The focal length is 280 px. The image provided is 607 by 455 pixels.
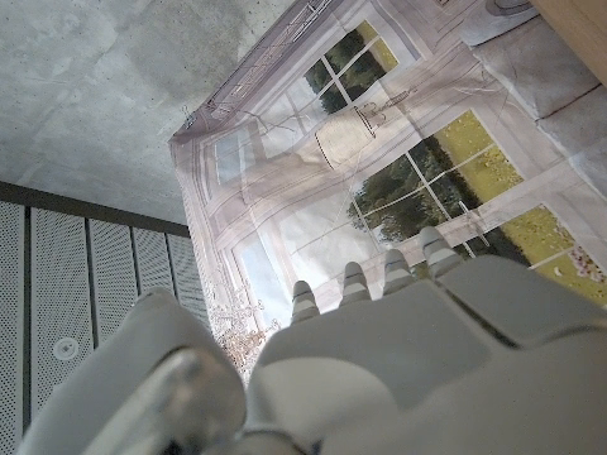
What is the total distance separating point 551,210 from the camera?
1.375 feet

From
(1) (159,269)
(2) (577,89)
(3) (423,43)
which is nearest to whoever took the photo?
(2) (577,89)

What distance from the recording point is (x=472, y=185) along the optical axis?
48.1cm

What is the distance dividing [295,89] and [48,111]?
0.808 meters

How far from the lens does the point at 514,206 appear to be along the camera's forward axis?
1.455 ft

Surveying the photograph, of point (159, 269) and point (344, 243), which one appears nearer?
point (344, 243)

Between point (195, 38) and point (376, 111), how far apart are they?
2.111ft

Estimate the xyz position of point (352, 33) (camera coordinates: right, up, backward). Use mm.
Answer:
(120, 434, -695)

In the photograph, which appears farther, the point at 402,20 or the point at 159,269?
the point at 159,269

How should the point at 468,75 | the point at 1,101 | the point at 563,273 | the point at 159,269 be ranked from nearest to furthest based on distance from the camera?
1. the point at 563,273
2. the point at 468,75
3. the point at 1,101
4. the point at 159,269

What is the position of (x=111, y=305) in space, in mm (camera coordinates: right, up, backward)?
(-797, -300, -1185)

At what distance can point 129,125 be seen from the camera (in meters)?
1.062

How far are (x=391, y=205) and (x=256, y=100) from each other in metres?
0.528

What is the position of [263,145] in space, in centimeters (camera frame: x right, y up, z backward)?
(-10.3, 19.5, -74.3)

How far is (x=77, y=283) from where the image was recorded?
112.0 cm

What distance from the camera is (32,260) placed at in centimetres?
104.1

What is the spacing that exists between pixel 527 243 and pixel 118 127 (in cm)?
124.6

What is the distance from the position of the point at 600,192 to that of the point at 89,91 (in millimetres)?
1271

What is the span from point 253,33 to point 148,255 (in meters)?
1.072

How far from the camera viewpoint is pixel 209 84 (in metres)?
1.027

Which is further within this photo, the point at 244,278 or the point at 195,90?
the point at 195,90

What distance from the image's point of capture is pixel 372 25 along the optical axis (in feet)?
2.193

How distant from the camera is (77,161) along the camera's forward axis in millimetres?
1113
